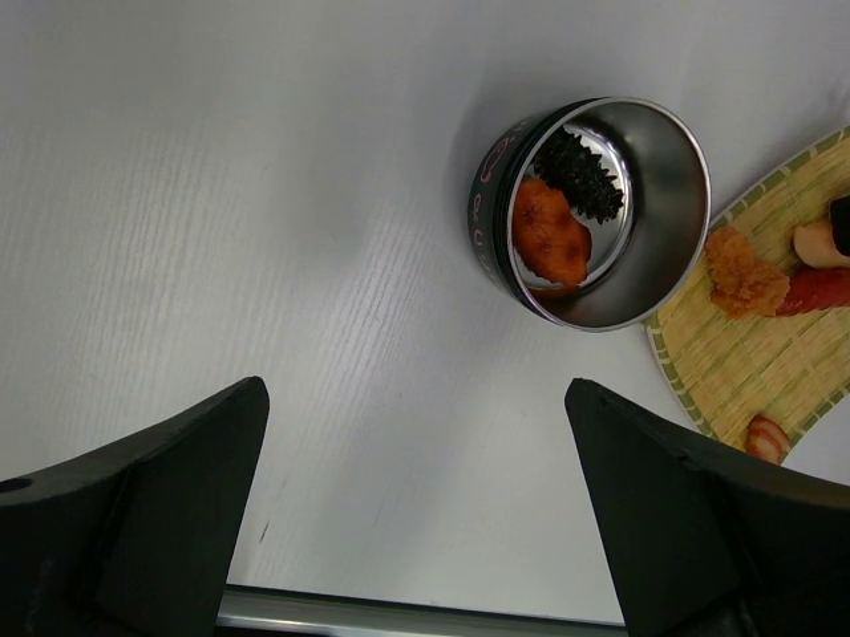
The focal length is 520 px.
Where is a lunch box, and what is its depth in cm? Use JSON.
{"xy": [624, 285], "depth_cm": 31.2}
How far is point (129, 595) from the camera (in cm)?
7.9
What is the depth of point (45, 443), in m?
0.278
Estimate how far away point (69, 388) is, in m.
0.273
